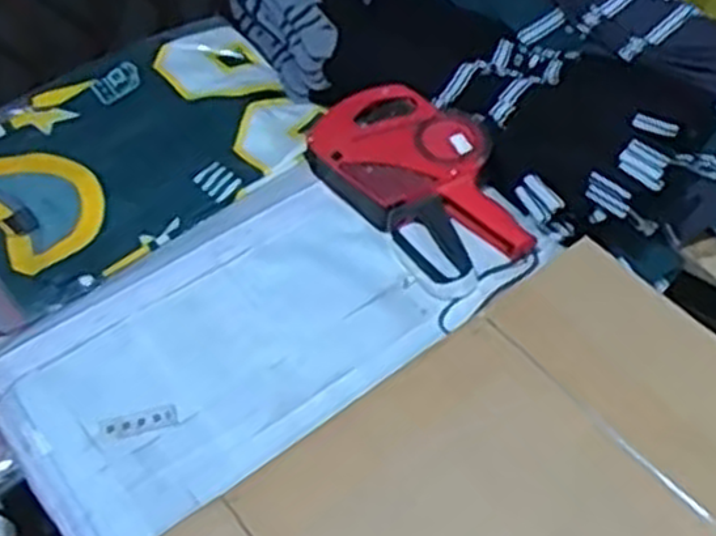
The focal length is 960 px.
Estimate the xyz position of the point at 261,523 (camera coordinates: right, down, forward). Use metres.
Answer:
(-0.070, 0.186, 0.704)

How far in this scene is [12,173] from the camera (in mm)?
961

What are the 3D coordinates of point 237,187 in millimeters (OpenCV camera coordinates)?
(-117, -78, 935)

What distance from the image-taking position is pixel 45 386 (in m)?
0.782

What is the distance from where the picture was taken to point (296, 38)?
3.331ft

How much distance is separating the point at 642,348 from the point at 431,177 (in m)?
0.233

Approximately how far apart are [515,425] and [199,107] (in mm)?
495

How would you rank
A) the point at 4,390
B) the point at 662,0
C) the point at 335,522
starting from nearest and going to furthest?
the point at 335,522 < the point at 4,390 < the point at 662,0

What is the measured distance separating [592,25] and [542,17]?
5.7 centimetres

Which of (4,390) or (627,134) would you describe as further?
(627,134)

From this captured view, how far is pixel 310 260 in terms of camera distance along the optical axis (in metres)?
0.857

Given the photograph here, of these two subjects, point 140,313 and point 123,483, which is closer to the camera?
point 123,483

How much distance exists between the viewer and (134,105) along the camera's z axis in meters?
1.016

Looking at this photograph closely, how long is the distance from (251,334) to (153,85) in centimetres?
35.7

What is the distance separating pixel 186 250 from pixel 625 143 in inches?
16.20

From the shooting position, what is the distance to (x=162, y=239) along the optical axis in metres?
0.891

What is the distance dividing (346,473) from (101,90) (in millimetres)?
532

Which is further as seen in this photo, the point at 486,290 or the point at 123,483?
the point at 486,290

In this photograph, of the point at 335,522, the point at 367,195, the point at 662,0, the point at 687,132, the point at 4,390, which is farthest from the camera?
the point at 662,0

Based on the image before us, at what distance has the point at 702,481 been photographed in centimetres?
70.4

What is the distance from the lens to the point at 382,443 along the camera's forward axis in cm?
73.5

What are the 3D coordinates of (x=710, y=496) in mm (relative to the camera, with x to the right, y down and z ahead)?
(252, 163, 698)

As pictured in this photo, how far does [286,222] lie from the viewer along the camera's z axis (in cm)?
88.1
